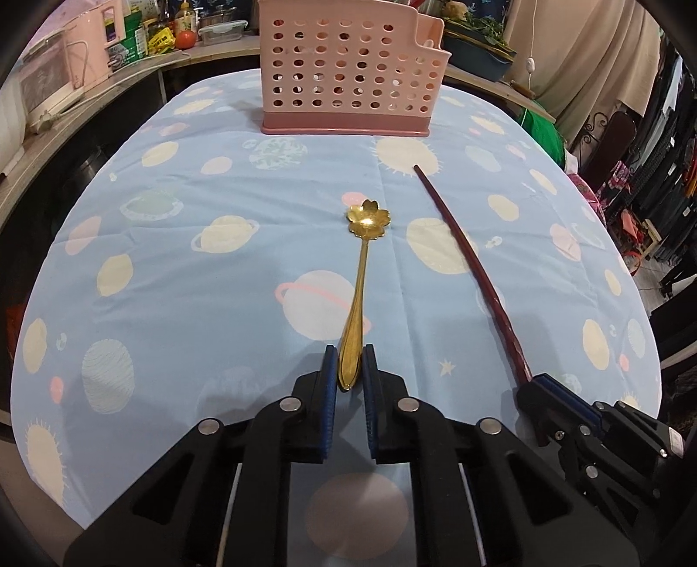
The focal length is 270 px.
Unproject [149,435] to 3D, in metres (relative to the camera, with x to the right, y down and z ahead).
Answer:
(-0.101, 0.077, 0.091)

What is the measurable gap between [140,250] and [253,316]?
105mm

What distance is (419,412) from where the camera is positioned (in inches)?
2.91

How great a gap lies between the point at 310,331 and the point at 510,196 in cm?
22.9

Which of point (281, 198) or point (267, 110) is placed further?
point (267, 110)

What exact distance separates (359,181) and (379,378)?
0.157 m

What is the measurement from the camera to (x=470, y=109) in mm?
366

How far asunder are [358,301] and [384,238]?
0.168 feet

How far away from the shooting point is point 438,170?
0.225m

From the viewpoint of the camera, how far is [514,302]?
0.519 ft

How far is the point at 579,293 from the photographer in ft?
0.560

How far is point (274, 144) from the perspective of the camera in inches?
8.64

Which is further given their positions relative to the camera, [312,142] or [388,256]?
[312,142]

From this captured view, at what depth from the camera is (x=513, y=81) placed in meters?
0.616

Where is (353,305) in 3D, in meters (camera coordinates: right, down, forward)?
(0.003, 0.012, 0.144)

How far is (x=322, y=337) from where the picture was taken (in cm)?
13.4

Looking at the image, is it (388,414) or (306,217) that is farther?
(306,217)
